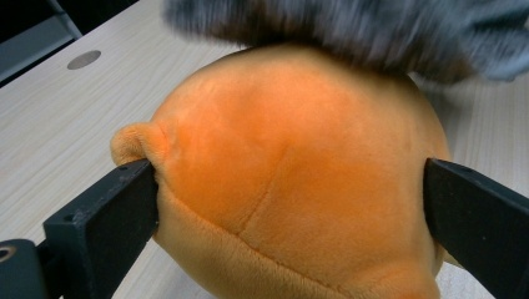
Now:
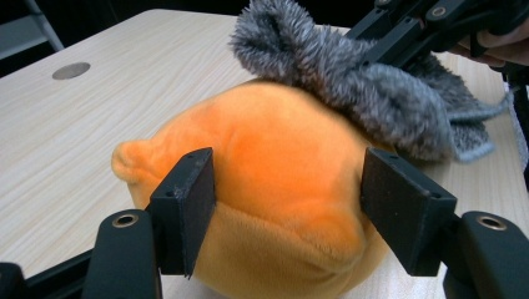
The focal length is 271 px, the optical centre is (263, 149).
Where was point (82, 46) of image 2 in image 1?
[94, 34]
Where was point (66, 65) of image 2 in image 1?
[80, 54]
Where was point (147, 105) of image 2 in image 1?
[155, 85]
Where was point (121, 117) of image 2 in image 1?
[130, 99]
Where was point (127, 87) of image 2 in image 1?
[136, 70]
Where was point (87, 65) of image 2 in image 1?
[98, 52]
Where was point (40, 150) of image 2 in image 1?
[58, 136]
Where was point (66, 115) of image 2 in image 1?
[80, 102]
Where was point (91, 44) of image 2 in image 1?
[102, 31]
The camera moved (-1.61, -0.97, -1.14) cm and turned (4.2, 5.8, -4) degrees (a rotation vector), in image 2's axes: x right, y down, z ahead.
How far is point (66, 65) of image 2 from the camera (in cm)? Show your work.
Match in image 1: (80, 54)
Lens distortion: small
Without the rotation = (80, 54) rotated by (-4.2, -5.8, 4) degrees = (49, 55)
Parallax in x = 49 - 66 = -17 px
Pixels from centre = 49 - 263 = -214 px
Depth = (focal length * move right - pixels from centre * move ahead) / parallax = (271 * (-1.61) - (-214) * (-1.14)) / (-17) = (-436.31 - 243.96) / (-17) = -680.27 / (-17) = 40.0 cm
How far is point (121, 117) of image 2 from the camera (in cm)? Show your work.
Match in image 1: (130, 99)
Lens distortion: small
Without the rotation = (130, 99) rotated by (-4.2, -5.8, 4) degrees = (99, 107)
Parallax in x = 99 - 121 = -22 px
Pixels from centre = 99 - 263 = -164 px
Depth = (focal length * move right - pixels from centre * move ahead) / parallax = (271 * (-1.61) - (-164) * (-1.14)) / (-22) = (-436.31 - 186.96) / (-22) = -623.27 / (-22) = 28.3 cm
